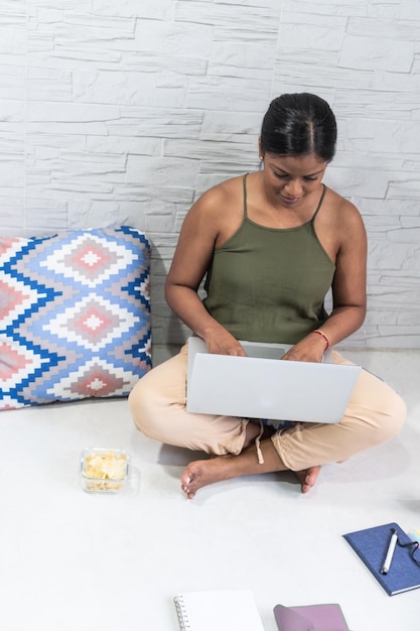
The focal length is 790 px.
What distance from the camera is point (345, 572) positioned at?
1.69 metres

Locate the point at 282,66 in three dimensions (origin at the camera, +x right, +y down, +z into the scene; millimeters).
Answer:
(197, -678, 2137)

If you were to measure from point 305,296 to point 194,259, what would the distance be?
11.7 inches

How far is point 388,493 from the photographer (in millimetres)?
1965

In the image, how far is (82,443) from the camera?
1997mm

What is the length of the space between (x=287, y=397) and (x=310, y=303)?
354 millimetres

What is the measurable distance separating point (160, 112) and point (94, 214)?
13.5 inches

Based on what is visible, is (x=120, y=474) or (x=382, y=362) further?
(x=382, y=362)

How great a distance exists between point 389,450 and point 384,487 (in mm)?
177

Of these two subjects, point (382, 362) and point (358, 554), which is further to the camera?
point (382, 362)

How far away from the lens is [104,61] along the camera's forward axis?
2039mm

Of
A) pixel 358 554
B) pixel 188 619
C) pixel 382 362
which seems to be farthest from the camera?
pixel 382 362

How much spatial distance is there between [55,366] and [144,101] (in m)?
0.75

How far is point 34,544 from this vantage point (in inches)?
65.0

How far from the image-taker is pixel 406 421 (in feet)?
7.47

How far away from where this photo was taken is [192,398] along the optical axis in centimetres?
177

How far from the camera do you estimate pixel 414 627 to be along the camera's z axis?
1571 millimetres

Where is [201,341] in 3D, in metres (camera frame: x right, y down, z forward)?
(-0.02, 0.06, 1.96)

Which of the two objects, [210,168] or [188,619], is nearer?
[188,619]

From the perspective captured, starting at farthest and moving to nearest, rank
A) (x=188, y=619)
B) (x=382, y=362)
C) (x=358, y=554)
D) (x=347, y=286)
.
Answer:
(x=382, y=362) → (x=347, y=286) → (x=358, y=554) → (x=188, y=619)

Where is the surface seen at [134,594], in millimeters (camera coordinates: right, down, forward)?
(-150, 554, 1564)

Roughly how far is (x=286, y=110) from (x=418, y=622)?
111 centimetres

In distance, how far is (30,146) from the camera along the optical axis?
2.10m
